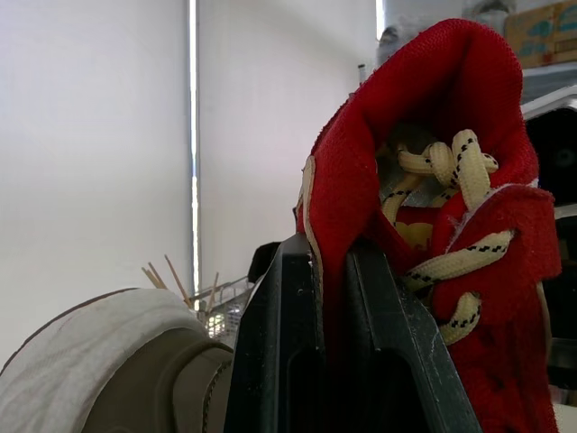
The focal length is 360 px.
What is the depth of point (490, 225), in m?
0.075
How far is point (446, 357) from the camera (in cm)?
6.1
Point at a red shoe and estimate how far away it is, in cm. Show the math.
Position in the image: (483, 250)
Edges: (312, 248), (553, 219)
Size in the image = √((553 − 312)² + (248 − 219)²) = 243 px
Actual size ≈ 5.1 cm
Distance from the camera = focal length × actual size / size in the image = 360 × 5.1 / 243 = 7.6 cm
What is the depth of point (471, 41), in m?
0.083
